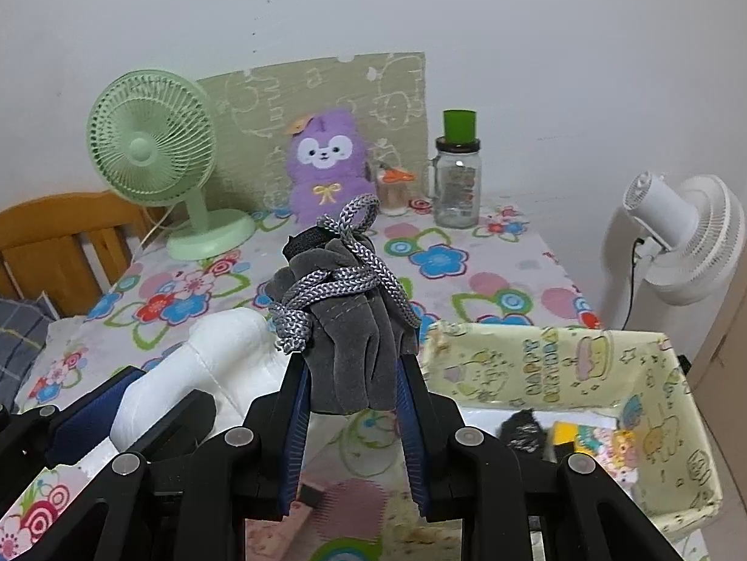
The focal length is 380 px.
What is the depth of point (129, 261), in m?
0.800
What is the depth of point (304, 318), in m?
0.109
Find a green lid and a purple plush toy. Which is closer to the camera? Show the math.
Green lid: at (457, 122), depth ≈ 51.6 cm
Purple plush toy: at (325, 157), depth ≈ 59.0 cm
Comparison: 51.6 < 59.0
Closer to the camera: green lid
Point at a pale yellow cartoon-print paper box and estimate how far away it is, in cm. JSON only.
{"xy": [629, 377], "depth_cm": 23.3}
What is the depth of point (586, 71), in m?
0.553
